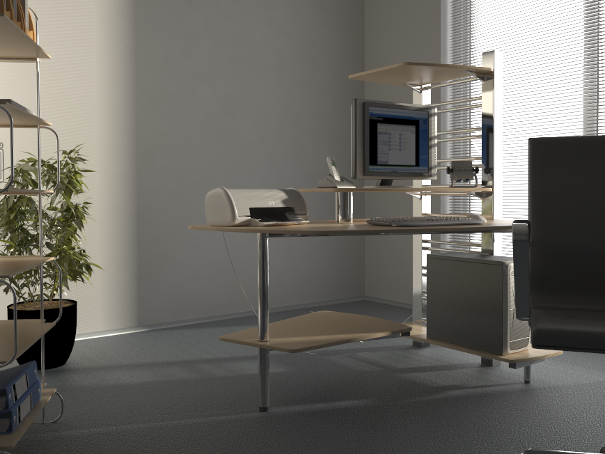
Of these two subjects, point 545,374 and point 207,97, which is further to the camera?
point 207,97

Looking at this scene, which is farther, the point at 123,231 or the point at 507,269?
the point at 123,231

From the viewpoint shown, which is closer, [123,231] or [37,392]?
[37,392]

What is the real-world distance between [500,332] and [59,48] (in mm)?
2880

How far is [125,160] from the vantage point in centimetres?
385

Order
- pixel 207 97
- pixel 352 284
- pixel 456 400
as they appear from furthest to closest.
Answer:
1. pixel 352 284
2. pixel 207 97
3. pixel 456 400

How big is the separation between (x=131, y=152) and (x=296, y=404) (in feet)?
6.79

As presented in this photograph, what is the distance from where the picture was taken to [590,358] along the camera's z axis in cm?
323

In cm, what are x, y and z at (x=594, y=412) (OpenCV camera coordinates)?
(115, 73, 244)

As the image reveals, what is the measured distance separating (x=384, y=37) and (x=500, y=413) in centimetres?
325

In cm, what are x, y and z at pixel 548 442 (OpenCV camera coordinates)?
(85, 74, 215)

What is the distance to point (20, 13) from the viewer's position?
6.86 feet

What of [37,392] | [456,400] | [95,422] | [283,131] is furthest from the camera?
[283,131]

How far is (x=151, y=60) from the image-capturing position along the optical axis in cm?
392

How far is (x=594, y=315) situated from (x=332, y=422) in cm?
112

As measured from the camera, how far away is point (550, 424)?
2.32m

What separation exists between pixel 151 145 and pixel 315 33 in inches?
63.6

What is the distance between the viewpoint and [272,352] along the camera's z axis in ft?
11.1

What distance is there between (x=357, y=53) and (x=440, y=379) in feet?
9.71

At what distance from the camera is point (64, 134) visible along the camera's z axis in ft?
11.9

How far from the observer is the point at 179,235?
4091mm

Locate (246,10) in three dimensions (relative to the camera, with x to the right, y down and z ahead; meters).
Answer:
(-0.40, -1.53, 4.33)

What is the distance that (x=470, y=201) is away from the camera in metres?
4.31
